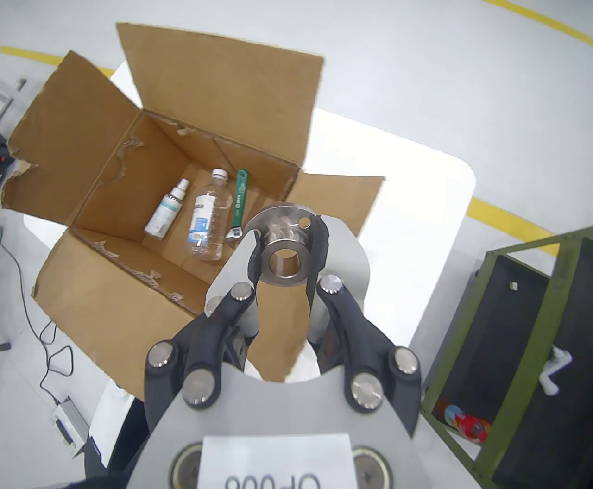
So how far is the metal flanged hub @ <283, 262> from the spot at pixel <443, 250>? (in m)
0.384 meters.
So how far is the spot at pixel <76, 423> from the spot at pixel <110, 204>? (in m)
1.402 meters.
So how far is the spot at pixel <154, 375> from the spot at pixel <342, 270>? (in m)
0.076 meters.
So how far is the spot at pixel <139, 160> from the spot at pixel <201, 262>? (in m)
0.221 meters.
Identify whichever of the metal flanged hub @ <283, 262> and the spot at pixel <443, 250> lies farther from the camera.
The spot at pixel <443, 250>.
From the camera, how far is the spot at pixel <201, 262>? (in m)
0.463 meters.
